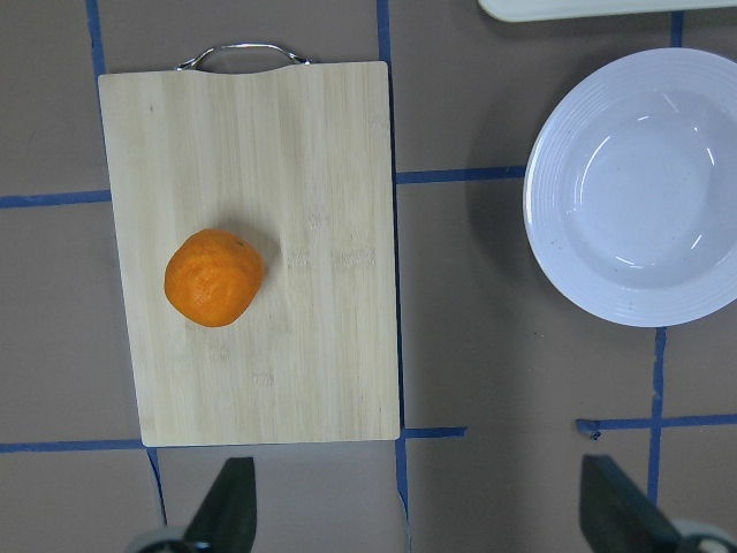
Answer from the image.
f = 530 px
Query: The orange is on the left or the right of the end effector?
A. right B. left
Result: B. left
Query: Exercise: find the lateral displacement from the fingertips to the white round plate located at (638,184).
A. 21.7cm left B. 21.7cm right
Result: B. 21.7cm right
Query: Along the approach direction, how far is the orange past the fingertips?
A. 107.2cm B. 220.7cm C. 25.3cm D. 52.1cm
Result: C. 25.3cm
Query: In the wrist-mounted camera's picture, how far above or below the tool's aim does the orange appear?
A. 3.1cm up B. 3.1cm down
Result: A. 3.1cm up
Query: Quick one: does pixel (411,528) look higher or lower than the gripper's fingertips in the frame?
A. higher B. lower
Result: B. lower
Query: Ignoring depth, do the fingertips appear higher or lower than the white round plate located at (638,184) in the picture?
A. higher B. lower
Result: B. lower
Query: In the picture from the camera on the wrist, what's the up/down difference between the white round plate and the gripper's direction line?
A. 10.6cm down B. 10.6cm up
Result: B. 10.6cm up
